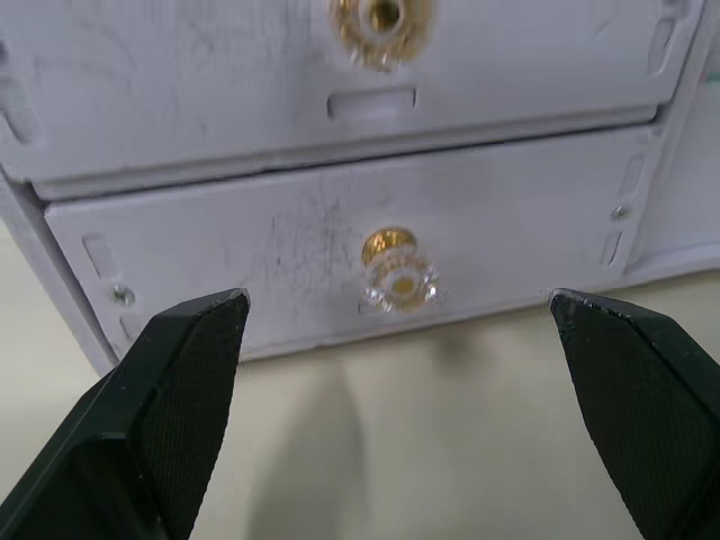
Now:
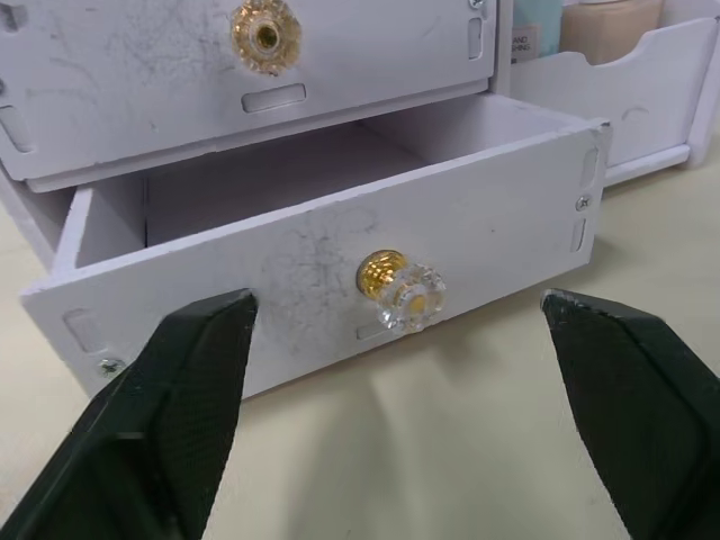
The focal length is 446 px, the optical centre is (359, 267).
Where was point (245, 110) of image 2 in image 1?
[330, 116]
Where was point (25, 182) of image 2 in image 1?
[29, 184]
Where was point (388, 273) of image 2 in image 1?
moved
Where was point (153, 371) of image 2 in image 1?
on the gripper
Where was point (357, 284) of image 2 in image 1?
moved
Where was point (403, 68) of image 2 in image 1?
[553, 78]
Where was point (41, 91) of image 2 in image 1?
[56, 63]
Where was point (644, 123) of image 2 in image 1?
out of view
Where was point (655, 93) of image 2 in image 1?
out of view
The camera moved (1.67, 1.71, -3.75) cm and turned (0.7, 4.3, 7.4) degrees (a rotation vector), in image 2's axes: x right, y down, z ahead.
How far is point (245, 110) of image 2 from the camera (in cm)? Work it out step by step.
Same point in image 1: (330, 116)
Lens distortion: small
Without the rotation = (330, 116) rotated by (-0.7, -4.3, -7.4) degrees = (277, 128)
Parallax in x = 277 - 245 = 32 px
Pixels from centre = 277 - 359 = -82 px
Depth = (focal length · move right - pixels from centre · move ahead) / parallax = (446 · 1.67 - (-82) · (-3.75)) / 32 = (744.82 - 307.5) / 32 = 437.32 / 32 = 13.7 cm
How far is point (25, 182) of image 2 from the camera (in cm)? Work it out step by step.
Same point in image 1: (29, 184)
Lens distortion: small
Without the rotation = (29, 184) rotated by (-0.7, -4.3, -7.4) degrees = (-34, 233)
Parallax in x = -34 - 25 = -59 px
Pixels from centre = -34 - 359 = -393 px
Depth = (focal length · move right - pixels from centre · move ahead) / parallax = (446 · 1.67 - (-393) · (-3.75)) / (-59) = (744.82 - 1473.75) / (-59) = -728.93 / (-59) = 12.4 cm
